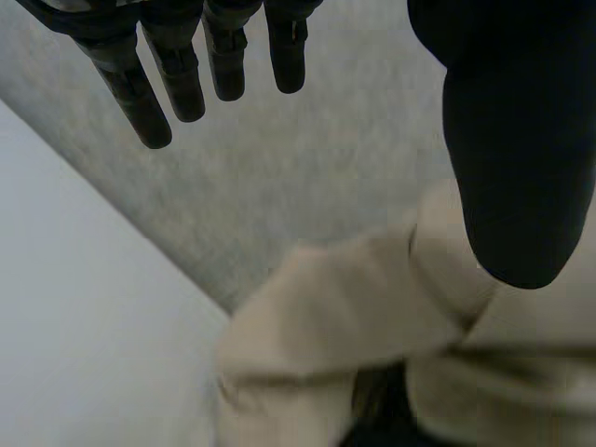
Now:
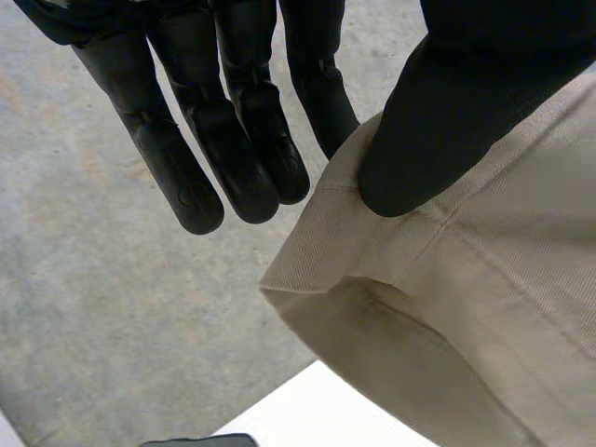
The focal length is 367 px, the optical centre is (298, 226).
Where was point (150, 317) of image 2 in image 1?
[297, 168]
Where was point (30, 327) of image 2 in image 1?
[185, 198]
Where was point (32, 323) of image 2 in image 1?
[185, 194]
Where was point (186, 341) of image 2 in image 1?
[340, 187]
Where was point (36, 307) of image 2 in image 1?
[185, 178]
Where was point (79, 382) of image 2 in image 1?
[245, 244]
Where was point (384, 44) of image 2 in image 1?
out of view
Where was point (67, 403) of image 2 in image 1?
[239, 266]
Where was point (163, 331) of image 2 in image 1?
[313, 180]
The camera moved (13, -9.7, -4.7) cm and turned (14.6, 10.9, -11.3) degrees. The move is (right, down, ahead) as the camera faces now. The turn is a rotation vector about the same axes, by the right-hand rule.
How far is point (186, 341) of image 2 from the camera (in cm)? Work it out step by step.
In image 1: (340, 187)
Lens distortion: small
With the camera's turn undone = (340, 187) rotated by (-14.6, -10.9, 11.3) degrees = (268, 283)
Parallax in x = 268 - 186 = 82 px
Pixels from centre = 268 - 298 = -30 px
Depth = (focal length * move right - pixels from centre * move ahead) / parallax = (367 * 13 - (-30) * (-4.7)) / 82 = (4771 - 141) / 82 = 4630 / 82 = 56.5 cm
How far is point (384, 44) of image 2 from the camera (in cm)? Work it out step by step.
In image 1: out of view, so can't triangulate
Depth by eye ≈ 66.0 cm
